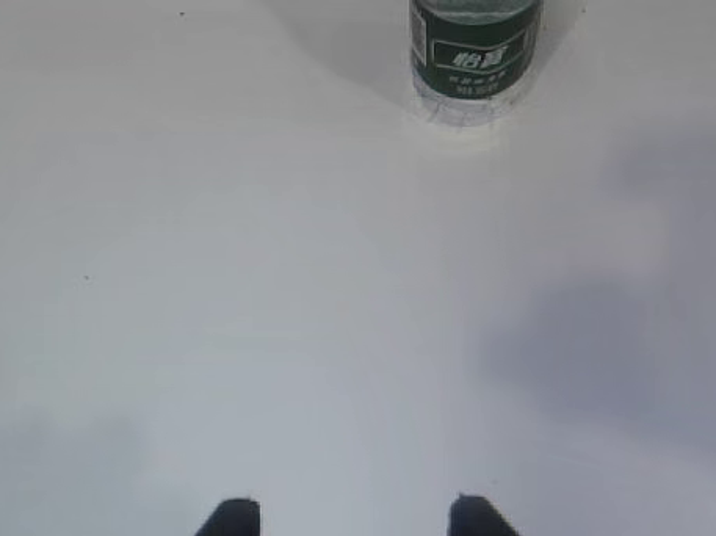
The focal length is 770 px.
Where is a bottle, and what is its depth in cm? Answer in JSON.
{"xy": [473, 46], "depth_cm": 33.5}
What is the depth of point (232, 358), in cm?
37.6
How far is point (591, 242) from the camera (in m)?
0.371
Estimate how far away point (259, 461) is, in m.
0.361
